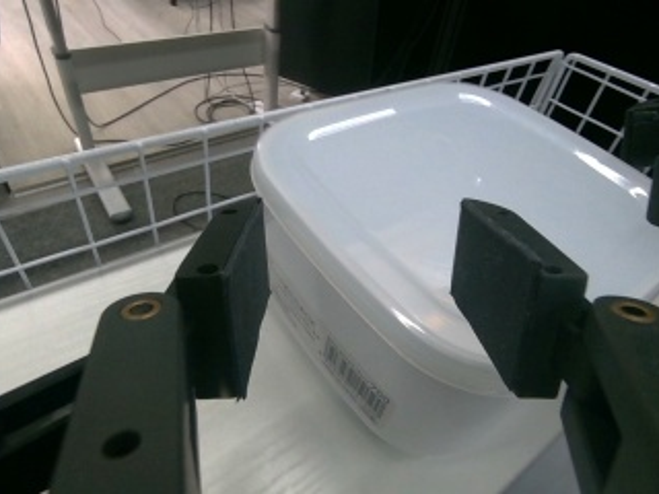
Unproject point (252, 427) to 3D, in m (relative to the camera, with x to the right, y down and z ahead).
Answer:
(-0.057, 0.132, 0.328)

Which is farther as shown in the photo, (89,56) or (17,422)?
(89,56)

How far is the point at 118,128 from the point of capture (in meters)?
1.78

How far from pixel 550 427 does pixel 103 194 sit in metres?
1.51

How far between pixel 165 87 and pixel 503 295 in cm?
223.6

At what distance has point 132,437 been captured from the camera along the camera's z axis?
0.171 ft

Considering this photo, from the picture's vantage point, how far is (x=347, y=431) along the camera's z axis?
33.3 centimetres

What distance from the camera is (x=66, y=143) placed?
5.501 ft

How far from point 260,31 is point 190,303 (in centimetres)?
163.0

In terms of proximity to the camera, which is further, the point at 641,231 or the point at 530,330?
the point at 641,231

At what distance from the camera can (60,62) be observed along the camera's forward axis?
4.365 ft

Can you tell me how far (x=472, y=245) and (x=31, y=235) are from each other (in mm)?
1544

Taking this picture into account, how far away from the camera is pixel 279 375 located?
36.1 centimetres

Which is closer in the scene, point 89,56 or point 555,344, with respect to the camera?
point 555,344

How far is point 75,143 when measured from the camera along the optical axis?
1643 mm

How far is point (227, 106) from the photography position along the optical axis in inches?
78.19

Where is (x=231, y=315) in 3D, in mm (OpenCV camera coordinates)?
(-19, 13, 85)
